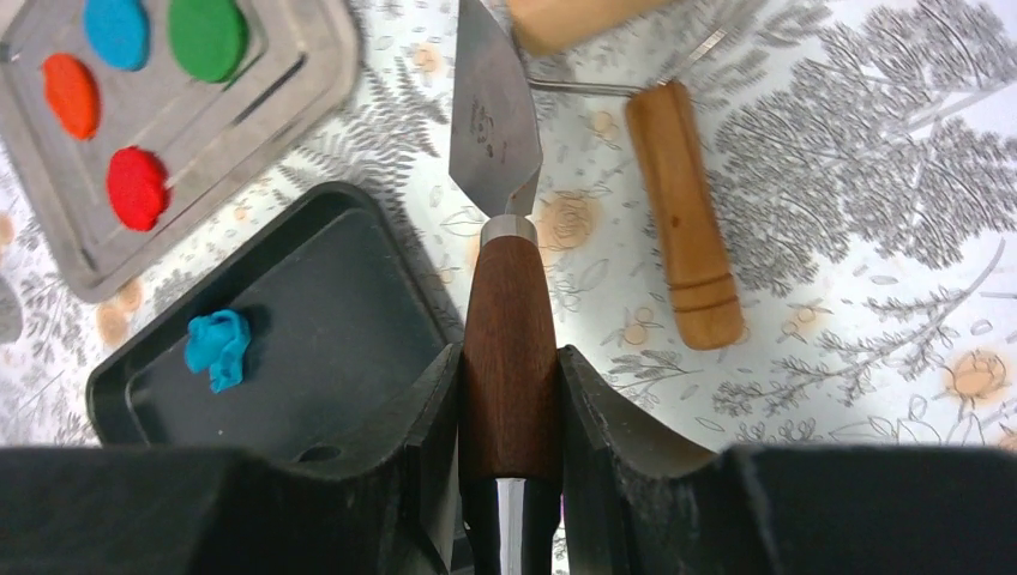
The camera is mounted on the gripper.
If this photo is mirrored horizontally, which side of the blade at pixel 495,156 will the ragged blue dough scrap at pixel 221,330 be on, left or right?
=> right
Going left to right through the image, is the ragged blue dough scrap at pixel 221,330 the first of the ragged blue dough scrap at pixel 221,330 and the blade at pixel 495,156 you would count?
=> yes
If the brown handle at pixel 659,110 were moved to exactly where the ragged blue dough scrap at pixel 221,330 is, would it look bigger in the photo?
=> no
